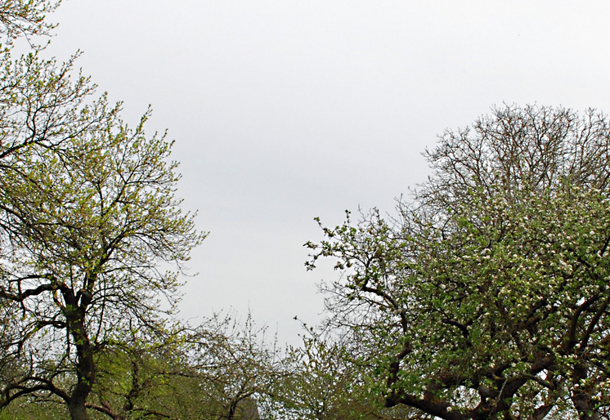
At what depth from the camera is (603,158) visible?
2909cm

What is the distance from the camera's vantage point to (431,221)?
21.0 metres

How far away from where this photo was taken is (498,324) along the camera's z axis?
15497 millimetres

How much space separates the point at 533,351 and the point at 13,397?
15477mm

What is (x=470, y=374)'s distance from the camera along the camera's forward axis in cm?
1558

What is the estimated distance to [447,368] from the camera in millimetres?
16005

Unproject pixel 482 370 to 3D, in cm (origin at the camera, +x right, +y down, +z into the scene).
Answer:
(347, 315, 1555)

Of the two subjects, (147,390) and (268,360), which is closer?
(147,390)

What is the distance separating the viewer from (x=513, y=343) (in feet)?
50.2

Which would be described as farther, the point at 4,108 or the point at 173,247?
the point at 173,247

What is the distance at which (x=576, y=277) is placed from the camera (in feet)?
50.4

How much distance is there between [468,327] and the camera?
15698 millimetres

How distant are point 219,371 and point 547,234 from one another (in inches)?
1116

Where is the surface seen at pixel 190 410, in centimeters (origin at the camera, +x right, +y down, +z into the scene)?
(-553, 979, 3889)

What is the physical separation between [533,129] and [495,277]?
1929cm

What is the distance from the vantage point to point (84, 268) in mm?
21606

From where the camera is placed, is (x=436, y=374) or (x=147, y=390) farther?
(x=147, y=390)

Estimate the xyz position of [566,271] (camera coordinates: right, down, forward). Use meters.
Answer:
(4.87, 1.16, 14.90)

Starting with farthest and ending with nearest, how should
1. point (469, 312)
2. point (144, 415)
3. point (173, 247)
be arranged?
point (144, 415)
point (173, 247)
point (469, 312)

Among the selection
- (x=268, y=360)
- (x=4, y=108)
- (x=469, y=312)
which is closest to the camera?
(x=469, y=312)

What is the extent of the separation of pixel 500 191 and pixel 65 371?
1437 cm

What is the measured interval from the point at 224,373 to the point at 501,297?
93.7ft

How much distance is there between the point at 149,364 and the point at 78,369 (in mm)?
2188
